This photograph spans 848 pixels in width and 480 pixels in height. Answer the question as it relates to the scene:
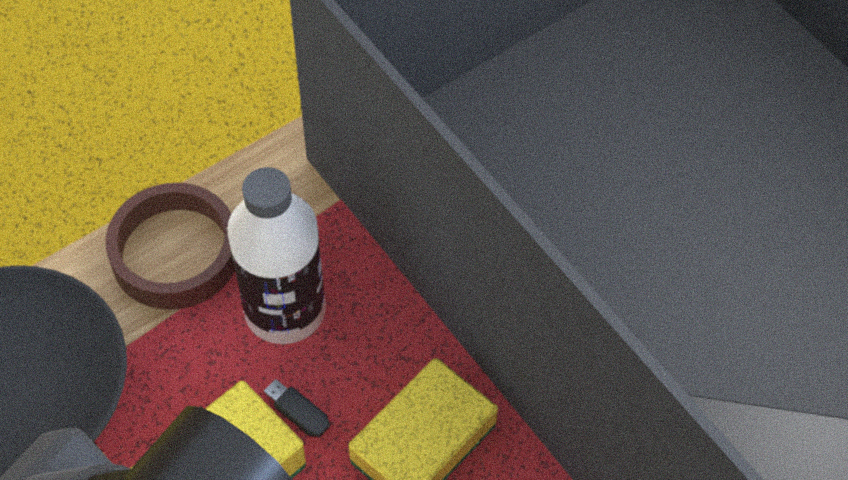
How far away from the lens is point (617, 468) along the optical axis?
90.0 cm

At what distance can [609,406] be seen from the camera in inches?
33.78

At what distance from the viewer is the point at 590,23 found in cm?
118.5

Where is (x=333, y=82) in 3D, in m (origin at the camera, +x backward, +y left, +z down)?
(-0.974, 0.060, -0.104)

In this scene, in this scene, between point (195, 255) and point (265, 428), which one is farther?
point (195, 255)

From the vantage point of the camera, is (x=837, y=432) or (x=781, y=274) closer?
(x=837, y=432)

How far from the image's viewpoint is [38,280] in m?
1.019

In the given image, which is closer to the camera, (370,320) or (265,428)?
(265,428)

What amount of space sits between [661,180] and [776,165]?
8.9cm

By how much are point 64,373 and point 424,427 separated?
9.99 inches

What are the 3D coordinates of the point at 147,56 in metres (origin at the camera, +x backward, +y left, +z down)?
(-1.956, 0.366, -0.243)

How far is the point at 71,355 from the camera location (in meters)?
1.021

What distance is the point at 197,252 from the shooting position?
1074 mm

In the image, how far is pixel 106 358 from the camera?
3.293ft

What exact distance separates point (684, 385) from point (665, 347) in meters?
0.031

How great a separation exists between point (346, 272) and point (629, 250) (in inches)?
8.11

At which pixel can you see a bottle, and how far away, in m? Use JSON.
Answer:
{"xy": [277, 259], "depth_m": 0.939}

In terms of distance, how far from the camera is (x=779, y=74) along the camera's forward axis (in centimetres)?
115.9
